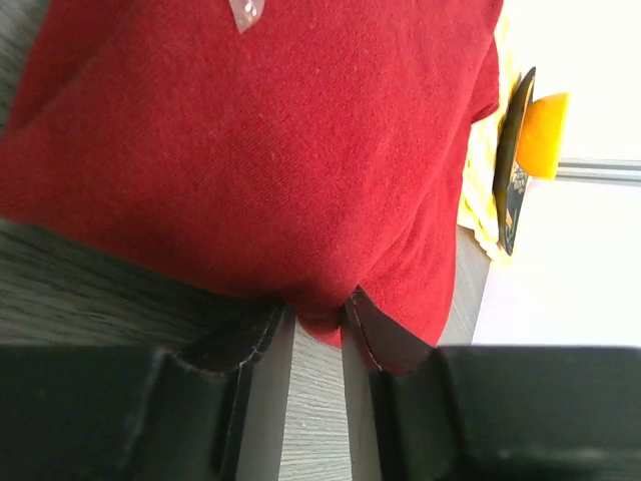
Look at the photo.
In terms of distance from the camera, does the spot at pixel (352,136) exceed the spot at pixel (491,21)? No
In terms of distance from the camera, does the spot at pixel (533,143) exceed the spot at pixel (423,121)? Yes
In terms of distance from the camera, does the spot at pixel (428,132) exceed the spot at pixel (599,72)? No
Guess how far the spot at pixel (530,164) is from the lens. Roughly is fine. I'd say 49 centimetres.
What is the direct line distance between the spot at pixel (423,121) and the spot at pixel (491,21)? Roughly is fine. Just about 10 centimetres.
